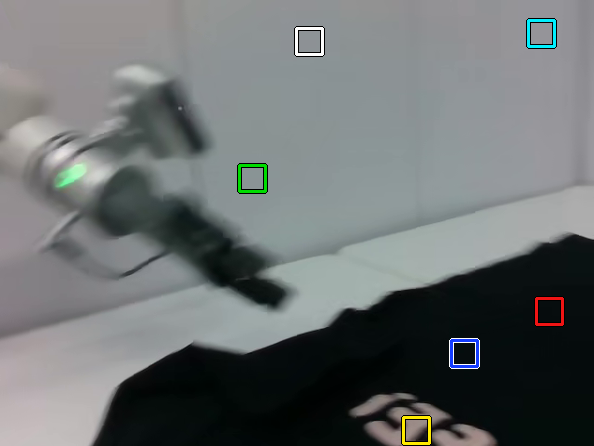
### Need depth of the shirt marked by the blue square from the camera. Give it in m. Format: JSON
{"result_m": 0.505}

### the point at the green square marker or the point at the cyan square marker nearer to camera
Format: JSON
{"result": "point at the green square marker"}

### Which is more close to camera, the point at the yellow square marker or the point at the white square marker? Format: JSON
{"result": "point at the yellow square marker"}

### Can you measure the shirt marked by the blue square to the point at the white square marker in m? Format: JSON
{"result_m": 0.526}

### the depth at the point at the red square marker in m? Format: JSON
{"result_m": 0.567}

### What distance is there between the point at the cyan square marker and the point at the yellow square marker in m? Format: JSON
{"result_m": 0.858}

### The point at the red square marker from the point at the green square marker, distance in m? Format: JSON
{"result_m": 0.448}

